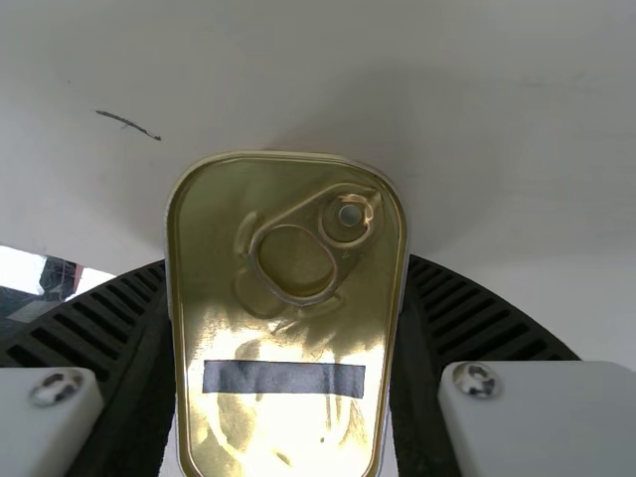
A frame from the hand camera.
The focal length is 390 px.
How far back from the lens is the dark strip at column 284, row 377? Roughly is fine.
approx. 4 inches
